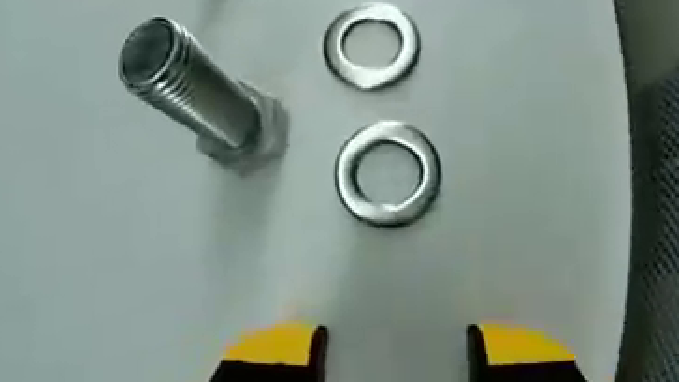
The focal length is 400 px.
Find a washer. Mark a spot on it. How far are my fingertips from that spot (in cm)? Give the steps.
Where the fingertips would meet: at (380, 299), depth ≈ 12.4 cm
Washer: at (384, 133), depth ≈ 14.0 cm
Ahead = object depth - fingertip depth = 14.0 - 12.4 = 1.6 cm
Right of the fingertips ≈ 0.1 cm
Down from the fingertips ≈ -5.5 cm
Straight-line distance = sqrt(ahead^2 + right^2 + down^2) = sqrt(1.6^2 + 0.1^2 + (-5.5)^2) = 5.7 cm
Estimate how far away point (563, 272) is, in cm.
12.9
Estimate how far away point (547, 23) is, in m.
0.152
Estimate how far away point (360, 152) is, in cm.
13.9
